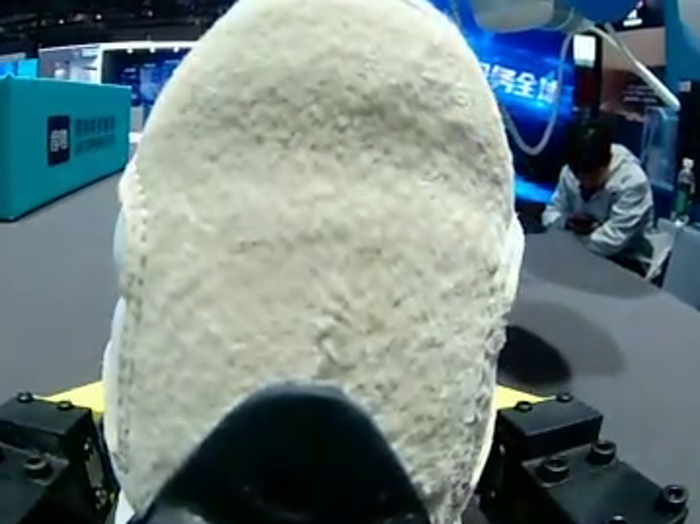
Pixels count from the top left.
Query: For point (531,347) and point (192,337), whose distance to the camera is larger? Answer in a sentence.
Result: As for point (531,347) and point (192,337), the farther away is point (531,347).
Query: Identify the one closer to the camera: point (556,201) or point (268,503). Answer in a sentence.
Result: Point (556,201) and point (268,503) differ in depth, and the closer of them is point (268,503).
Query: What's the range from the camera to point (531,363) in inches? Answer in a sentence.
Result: The z-distance from the camera to point (531,363) is 7.5 inches.
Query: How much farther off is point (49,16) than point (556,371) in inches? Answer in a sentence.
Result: The distance from the camera to point (49,16) minus the distance to point (556,371) comes out to 122.5 inches.
